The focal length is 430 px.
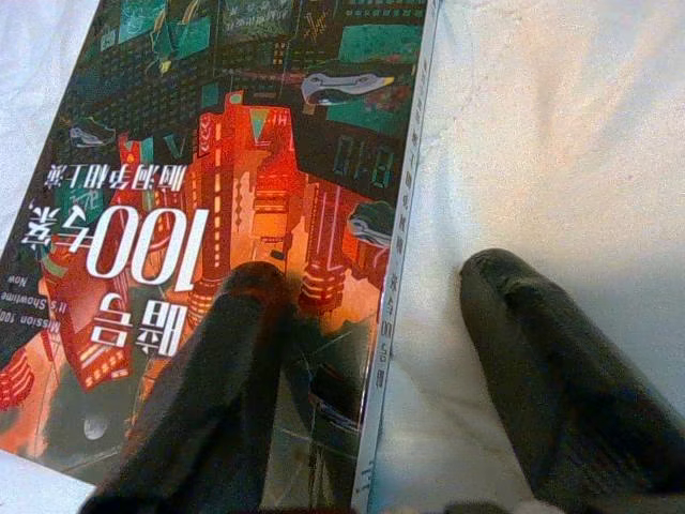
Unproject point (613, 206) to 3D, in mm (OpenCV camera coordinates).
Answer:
(63, -11, 99)

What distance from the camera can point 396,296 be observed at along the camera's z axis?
4.21 inches

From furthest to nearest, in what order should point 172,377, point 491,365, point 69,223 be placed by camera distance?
point 69,223
point 491,365
point 172,377

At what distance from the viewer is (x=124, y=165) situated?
139 mm

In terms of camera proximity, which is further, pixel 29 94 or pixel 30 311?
pixel 29 94

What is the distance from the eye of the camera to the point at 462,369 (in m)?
0.100

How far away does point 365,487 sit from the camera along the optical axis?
93 millimetres

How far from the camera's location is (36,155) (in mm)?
185

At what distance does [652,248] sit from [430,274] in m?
0.049

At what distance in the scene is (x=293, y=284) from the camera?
0.346ft

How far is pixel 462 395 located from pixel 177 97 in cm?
12.2

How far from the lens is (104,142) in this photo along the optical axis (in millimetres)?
145

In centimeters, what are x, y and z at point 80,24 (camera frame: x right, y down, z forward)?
(-11.7, -10.3, 19.3)

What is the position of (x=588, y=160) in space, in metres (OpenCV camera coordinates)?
(0.059, -0.023, 0.104)

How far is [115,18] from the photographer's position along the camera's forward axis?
16.1 cm

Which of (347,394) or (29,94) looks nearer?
(347,394)

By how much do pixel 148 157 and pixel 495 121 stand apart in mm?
104

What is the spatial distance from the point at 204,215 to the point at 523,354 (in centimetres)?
9.0

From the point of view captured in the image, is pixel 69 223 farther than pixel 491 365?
Yes

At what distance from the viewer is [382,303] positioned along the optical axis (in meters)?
0.096

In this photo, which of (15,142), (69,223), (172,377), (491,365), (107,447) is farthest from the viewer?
(15,142)

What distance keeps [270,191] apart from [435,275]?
4.9cm

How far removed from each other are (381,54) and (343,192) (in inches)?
1.51
